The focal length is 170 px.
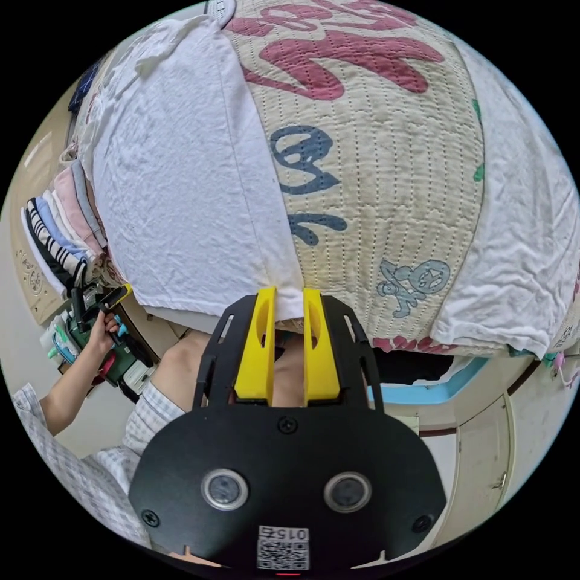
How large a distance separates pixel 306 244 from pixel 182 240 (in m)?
0.175

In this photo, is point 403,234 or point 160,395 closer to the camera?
point 403,234

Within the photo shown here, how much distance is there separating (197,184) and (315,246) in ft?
0.499

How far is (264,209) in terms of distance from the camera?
15.5 centimetres

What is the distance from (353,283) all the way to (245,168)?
0.161 metres

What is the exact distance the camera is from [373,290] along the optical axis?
0.557 ft

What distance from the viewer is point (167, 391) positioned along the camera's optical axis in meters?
0.305

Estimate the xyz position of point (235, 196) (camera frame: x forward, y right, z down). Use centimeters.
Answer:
(15.2, -5.4, -10.0)

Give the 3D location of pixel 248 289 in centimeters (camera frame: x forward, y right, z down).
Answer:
(22.1, -5.3, -0.6)

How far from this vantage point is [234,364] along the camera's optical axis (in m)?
0.069

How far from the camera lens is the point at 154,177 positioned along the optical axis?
15.9 centimetres

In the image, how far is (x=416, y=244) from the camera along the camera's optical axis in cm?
12.5

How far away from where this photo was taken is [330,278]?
0.593ft

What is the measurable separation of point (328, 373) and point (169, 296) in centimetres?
35.6

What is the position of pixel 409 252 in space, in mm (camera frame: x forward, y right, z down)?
(133, 113, -39)

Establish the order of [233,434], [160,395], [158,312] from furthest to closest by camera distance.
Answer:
[158,312], [160,395], [233,434]

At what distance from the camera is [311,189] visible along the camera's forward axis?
13.4 cm

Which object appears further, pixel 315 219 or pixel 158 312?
pixel 158 312

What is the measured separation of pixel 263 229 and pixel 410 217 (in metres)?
0.142

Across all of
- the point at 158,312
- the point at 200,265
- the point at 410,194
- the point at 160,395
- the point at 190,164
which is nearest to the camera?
the point at 410,194

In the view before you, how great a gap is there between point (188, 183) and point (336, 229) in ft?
0.578

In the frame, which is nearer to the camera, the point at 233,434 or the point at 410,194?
the point at 233,434

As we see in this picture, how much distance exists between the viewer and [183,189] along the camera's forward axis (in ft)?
0.524
